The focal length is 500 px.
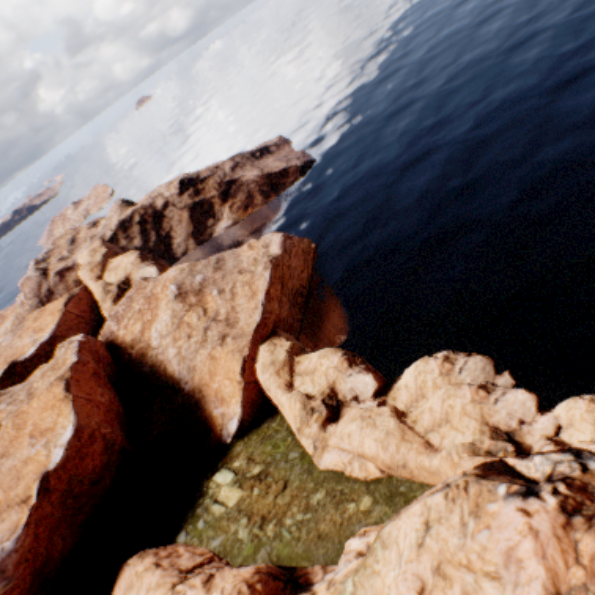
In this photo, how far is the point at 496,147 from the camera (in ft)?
188

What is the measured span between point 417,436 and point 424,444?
0.73 metres

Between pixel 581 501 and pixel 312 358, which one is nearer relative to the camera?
pixel 581 501

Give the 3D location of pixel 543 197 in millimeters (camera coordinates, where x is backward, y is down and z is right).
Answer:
(-46141, -9391, 23473)

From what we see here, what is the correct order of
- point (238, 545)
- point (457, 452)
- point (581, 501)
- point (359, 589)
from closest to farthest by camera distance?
point (581, 501)
point (359, 589)
point (457, 452)
point (238, 545)

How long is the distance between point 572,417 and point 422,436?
29.1 ft

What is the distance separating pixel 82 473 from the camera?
40254 millimetres

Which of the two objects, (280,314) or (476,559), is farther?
(280,314)

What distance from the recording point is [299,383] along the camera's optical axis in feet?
133

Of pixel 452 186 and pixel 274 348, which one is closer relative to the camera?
pixel 274 348

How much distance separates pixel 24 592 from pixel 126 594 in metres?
7.30

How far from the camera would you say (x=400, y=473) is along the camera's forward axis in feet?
99.9

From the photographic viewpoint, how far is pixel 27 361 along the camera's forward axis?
6651 centimetres

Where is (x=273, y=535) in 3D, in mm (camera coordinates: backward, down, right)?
(-31563, 15219, -1404)

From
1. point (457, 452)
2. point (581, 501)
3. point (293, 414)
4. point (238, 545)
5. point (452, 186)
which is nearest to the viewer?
point (581, 501)

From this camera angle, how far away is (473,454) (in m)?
27.4

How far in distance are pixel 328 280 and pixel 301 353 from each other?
14.9m

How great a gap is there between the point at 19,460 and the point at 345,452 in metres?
26.4

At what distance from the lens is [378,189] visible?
217 ft

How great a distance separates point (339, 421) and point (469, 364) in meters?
10.3

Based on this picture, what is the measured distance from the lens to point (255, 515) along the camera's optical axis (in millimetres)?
34151

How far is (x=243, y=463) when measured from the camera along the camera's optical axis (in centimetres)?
3972

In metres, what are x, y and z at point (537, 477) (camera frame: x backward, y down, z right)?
(-21.90, 8.34, 11.15)
